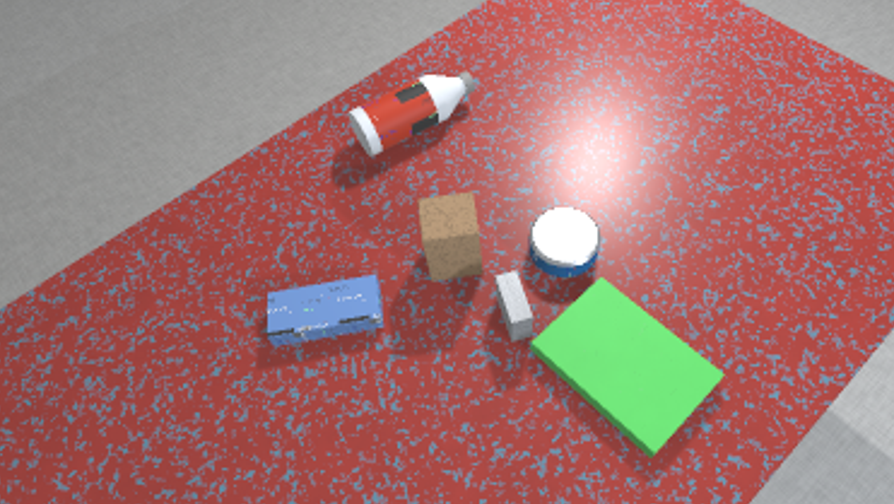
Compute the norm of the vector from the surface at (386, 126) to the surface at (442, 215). about 197 mm
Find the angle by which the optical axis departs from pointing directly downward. about 33°
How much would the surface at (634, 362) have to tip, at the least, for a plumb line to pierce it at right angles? about 0°
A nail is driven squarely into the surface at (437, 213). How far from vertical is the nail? about 0°
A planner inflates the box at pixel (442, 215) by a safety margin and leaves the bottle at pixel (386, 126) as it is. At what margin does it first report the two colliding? about 149 mm
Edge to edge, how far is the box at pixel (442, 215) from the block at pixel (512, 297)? about 36 mm
